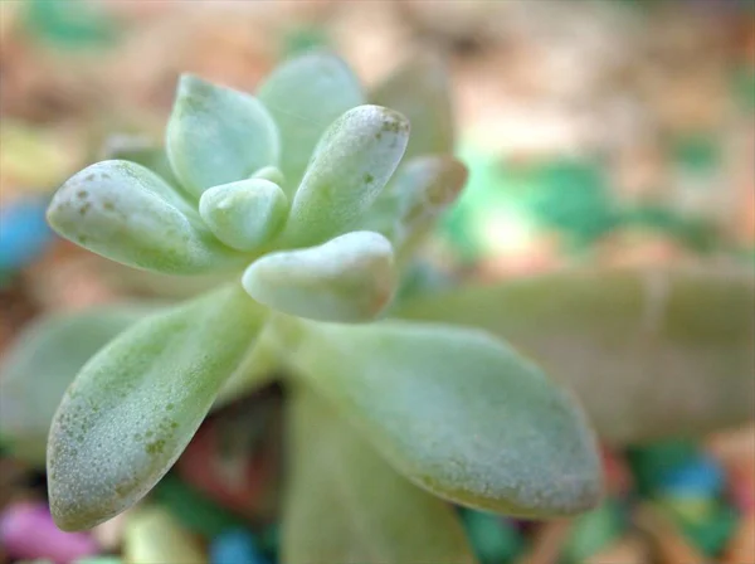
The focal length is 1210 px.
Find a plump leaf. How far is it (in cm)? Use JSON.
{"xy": [628, 341], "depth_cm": 11.4}
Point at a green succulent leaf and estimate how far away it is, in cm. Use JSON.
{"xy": [457, 413], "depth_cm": 10.0}
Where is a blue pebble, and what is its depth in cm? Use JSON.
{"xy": [695, 479], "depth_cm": 12.1}
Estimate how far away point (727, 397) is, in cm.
11.2
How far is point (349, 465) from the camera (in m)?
0.107
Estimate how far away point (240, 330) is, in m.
0.097
